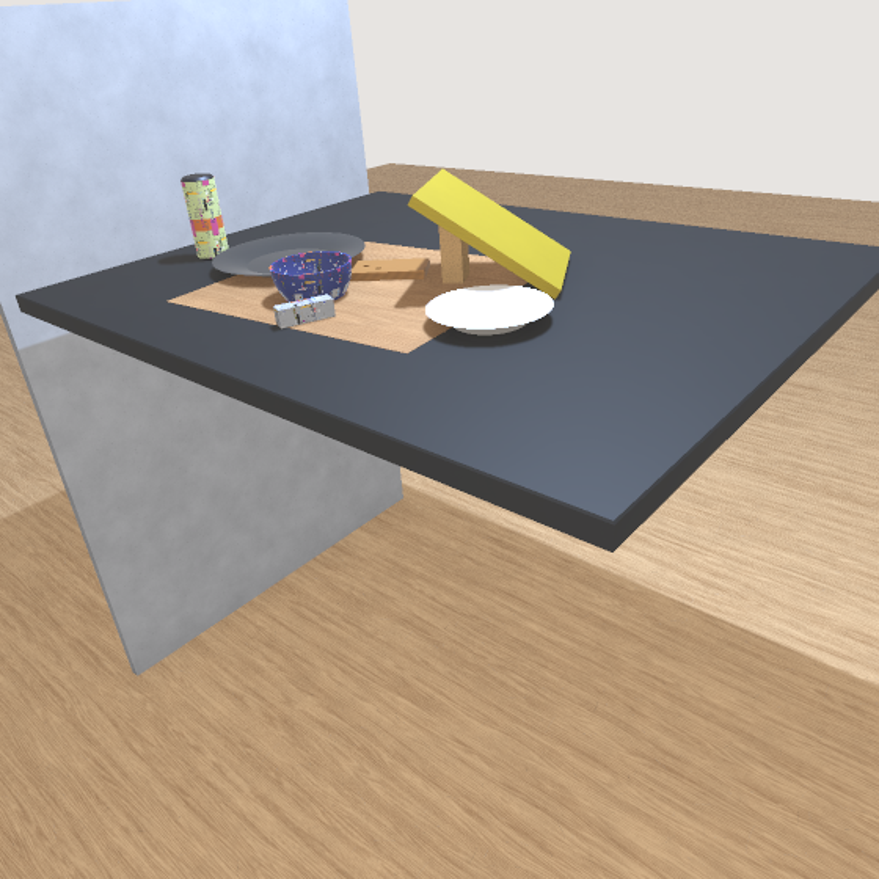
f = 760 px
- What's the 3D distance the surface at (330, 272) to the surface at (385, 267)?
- 135 millimetres
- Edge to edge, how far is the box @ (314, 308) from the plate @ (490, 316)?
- 127 millimetres
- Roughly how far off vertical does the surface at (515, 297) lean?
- 64°
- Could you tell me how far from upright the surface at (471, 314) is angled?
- 88°
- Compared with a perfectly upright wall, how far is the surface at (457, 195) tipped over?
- 56°
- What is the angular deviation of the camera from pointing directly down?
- 61°
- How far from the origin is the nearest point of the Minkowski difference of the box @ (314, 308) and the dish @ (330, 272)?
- 28 millimetres
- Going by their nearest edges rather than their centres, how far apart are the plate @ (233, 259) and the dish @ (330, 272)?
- 12 millimetres
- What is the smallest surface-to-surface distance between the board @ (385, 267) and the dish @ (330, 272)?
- 19 millimetres
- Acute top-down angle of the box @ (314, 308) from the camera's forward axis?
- 65°
